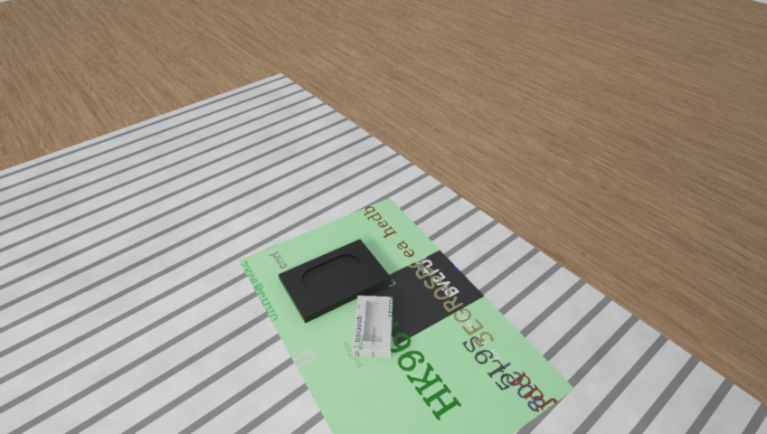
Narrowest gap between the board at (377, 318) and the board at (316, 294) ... 0.005 m
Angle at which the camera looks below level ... 43 degrees
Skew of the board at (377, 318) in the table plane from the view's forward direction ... 2 degrees
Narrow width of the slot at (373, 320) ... 0.019 m
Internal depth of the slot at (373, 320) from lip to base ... 0.005 m
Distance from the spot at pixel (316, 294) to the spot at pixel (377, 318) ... 0.074 m
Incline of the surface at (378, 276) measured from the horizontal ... 1 degree
